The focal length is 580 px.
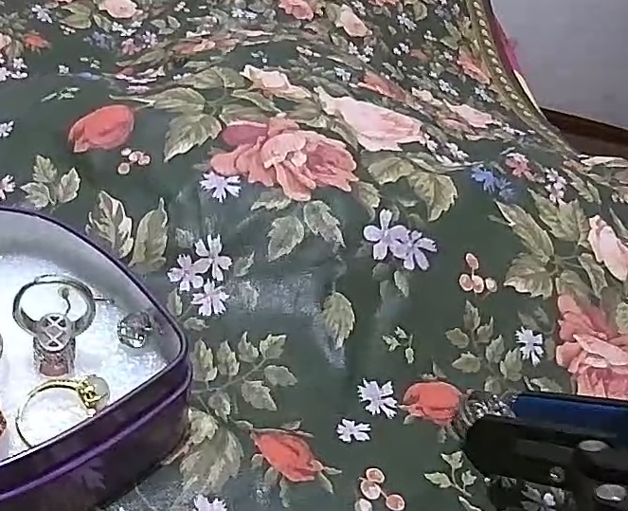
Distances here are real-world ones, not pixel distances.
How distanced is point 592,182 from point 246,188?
0.663 ft

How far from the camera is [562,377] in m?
0.220

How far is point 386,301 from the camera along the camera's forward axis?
20.8 cm

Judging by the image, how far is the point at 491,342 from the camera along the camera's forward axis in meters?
0.217

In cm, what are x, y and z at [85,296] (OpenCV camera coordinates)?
(-6.4, 1.0, 15.6)

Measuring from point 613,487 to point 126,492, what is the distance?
4.72 inches

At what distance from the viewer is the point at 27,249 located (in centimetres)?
16.5

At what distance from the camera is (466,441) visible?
175mm

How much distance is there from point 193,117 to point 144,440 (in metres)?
0.148

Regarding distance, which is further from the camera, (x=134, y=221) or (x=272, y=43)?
(x=272, y=43)

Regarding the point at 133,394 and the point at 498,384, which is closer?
the point at 133,394

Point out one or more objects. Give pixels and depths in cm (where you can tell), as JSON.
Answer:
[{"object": "heart-shaped tin", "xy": [19, 445]}, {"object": "heart tin", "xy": [57, 488], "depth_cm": 11.7}]

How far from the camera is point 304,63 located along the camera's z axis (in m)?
0.407

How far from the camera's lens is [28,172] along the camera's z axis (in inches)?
8.54

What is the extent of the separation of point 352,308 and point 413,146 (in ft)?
0.370

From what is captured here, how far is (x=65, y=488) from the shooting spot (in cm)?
11.9

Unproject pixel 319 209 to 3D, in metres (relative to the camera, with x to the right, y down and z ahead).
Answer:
(0.002, -0.017, 0.216)

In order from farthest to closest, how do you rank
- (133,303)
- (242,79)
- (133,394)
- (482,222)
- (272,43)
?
(272,43) → (242,79) → (482,222) → (133,303) → (133,394)
